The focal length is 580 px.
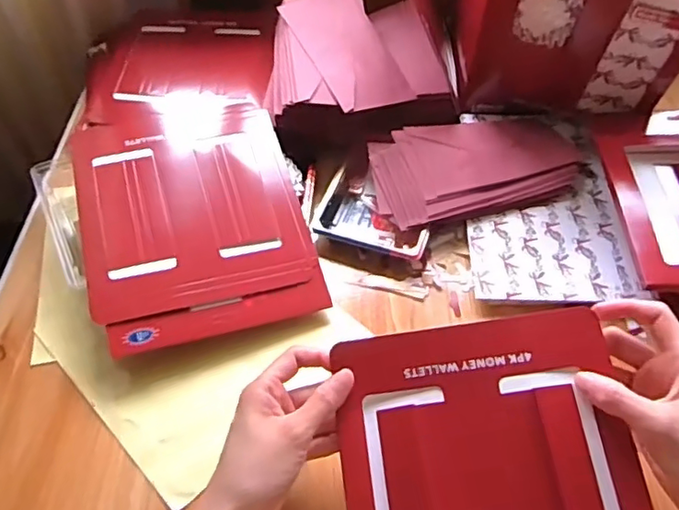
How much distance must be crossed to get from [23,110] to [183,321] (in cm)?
61.3

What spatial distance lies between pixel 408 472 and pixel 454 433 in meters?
0.041

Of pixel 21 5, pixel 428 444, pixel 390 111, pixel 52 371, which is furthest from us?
pixel 21 5

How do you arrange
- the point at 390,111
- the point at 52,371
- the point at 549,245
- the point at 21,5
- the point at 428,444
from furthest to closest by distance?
the point at 21,5, the point at 390,111, the point at 549,245, the point at 52,371, the point at 428,444

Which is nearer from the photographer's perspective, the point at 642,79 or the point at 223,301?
the point at 223,301

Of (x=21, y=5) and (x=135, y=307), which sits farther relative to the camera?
(x=21, y=5)

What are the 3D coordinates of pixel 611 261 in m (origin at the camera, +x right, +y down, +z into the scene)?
(0.260, 0.007, 0.557)

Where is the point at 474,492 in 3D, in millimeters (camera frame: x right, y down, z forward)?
(90, 158, 389)

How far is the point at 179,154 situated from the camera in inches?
23.42

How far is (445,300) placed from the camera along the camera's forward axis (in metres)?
0.549

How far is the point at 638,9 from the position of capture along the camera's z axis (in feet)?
1.806

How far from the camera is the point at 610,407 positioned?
0.380 meters

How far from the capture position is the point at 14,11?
0.755 m

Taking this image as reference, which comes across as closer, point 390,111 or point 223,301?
point 223,301

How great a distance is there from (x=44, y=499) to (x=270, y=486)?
0.649 ft

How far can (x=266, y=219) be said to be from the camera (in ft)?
1.847

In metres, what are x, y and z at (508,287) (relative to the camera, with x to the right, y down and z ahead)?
(0.157, 0.030, 0.541)

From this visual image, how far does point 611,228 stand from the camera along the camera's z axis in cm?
57.8

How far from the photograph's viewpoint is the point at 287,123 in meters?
0.655

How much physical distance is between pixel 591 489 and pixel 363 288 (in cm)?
25.4

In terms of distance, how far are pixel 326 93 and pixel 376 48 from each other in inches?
3.72

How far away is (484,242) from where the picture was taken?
0.571 m

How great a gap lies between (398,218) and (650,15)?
304 millimetres
